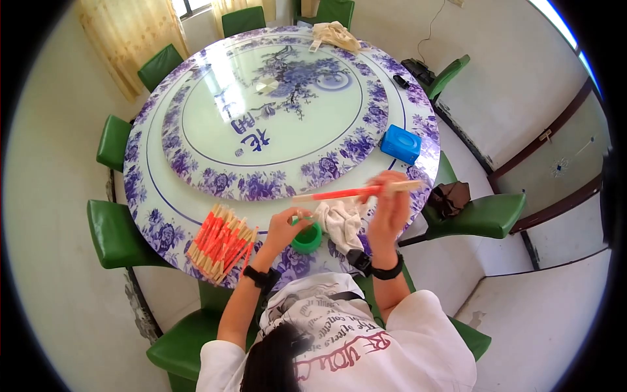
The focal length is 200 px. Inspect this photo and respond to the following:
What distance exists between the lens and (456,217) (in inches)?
35.02

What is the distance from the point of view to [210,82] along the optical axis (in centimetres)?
195.3

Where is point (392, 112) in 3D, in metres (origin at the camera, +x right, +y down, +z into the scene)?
(0.382, -0.394, 0.809)

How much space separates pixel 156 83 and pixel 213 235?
144.8 cm

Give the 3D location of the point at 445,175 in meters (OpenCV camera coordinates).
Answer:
(0.825, -0.138, 1.012)

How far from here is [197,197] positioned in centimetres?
66.2

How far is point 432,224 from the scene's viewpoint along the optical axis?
0.987 m

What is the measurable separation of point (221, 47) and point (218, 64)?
232mm

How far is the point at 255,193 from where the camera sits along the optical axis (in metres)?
0.662

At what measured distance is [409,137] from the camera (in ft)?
2.303

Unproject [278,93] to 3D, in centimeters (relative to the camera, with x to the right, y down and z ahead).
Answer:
(-14.0, -47.6, 81.5)

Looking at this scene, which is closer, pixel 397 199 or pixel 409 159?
pixel 397 199

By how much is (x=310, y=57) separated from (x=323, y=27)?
0.332m

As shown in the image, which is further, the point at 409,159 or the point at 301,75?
the point at 301,75

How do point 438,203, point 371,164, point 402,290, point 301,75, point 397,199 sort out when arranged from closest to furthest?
point 397,199 < point 402,290 < point 371,164 < point 301,75 < point 438,203

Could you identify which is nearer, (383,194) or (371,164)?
(383,194)

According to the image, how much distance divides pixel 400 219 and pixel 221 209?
0.577m

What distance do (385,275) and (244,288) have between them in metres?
0.278

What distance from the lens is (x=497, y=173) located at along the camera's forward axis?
1391 mm

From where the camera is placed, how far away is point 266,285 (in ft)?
1.435

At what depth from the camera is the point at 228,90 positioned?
202.4 centimetres

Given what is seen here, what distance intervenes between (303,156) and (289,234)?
1.131ft

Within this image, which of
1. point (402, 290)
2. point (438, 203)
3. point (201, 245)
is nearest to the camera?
point (402, 290)
